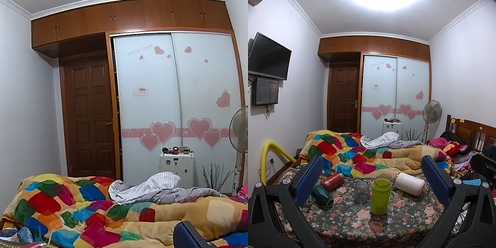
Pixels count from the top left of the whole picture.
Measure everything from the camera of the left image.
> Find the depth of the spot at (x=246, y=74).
Roughly 203.6 centimetres.
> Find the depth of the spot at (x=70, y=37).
Roughly 242.6 centimetres.
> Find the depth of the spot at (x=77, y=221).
Roughly 96.9 centimetres.
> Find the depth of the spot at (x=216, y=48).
Roughly 221.4 centimetres.
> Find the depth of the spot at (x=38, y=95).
Roughly 259.2 centimetres.
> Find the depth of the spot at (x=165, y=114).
Roughly 233.7 centimetres.
